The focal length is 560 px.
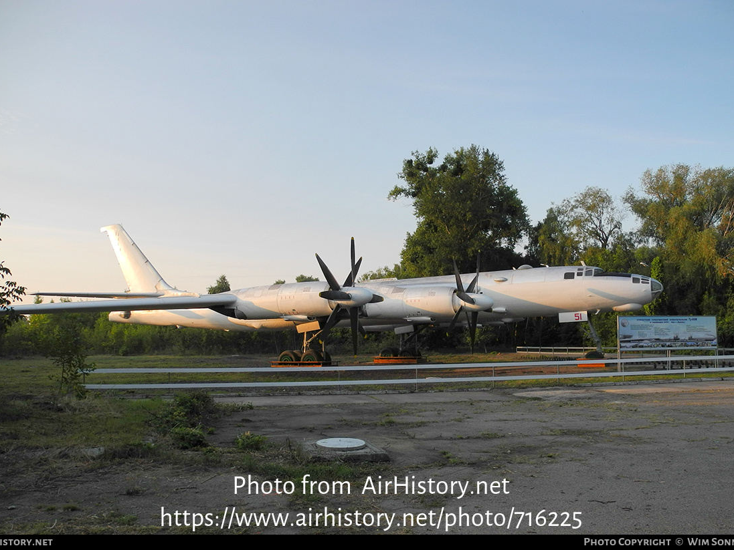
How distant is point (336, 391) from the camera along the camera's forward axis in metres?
15.1

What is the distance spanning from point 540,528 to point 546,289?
751 inches

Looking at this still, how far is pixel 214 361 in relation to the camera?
102ft

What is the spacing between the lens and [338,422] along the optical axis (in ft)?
32.3

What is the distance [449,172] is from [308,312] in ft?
92.0

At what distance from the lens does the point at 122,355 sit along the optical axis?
4180cm

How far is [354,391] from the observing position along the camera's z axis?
1500cm

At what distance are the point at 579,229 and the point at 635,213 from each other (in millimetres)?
5945

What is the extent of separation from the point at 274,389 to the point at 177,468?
9721 millimetres

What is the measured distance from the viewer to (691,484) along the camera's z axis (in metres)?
5.72

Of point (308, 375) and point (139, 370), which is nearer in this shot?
point (139, 370)

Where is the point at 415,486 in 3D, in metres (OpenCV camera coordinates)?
(0.50, 2.15, 5.73)

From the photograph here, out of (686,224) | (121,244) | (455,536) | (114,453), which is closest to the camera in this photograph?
(455,536)

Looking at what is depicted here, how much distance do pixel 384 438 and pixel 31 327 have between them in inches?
1391

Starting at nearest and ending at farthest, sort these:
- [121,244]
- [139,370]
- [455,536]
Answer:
[455,536] → [139,370] → [121,244]

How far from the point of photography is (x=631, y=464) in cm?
662

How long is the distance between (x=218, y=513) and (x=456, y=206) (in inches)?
1515

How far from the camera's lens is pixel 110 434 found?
7742 millimetres

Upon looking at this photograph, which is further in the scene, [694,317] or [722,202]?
[722,202]

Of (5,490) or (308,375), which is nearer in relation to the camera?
(5,490)

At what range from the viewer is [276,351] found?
47842mm

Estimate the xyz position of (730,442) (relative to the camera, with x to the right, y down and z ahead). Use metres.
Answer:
(5.11, 2.36, 7.88)

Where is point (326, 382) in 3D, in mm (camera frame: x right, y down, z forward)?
(-1016, 2729, 14305)
